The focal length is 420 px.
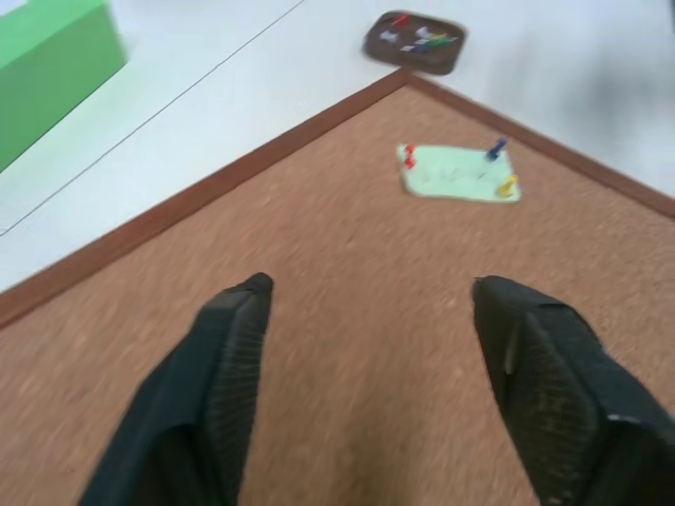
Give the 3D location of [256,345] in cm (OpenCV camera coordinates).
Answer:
(-1.8, 2.0, 9.1)

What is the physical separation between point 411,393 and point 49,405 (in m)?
0.148

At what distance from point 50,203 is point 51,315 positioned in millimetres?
90

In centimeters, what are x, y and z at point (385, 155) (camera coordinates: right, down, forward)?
(3.2, -6.6, 27.5)

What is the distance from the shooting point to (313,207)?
24.1cm

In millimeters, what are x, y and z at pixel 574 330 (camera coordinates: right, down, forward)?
(40, 13, 69)

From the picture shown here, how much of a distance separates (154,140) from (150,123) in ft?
0.069

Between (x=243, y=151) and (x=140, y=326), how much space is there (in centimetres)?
14.0

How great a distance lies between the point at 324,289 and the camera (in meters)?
0.206

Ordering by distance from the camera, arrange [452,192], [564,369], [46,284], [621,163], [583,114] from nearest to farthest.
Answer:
[564,369]
[46,284]
[452,192]
[621,163]
[583,114]

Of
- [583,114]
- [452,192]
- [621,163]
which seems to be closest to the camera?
[452,192]

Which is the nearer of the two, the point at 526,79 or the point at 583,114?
the point at 583,114

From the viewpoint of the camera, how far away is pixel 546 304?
0.077 metres

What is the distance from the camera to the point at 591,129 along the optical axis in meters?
0.318

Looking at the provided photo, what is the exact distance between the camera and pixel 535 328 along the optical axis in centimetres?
7.1

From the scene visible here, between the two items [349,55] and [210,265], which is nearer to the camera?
[210,265]

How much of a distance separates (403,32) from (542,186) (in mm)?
212

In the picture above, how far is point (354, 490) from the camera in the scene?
152 millimetres

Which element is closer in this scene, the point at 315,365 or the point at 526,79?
the point at 315,365

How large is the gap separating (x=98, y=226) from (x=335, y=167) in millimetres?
144

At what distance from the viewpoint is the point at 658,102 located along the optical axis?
0.349m

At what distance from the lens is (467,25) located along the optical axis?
16.50 inches

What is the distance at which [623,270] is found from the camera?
0.226 meters
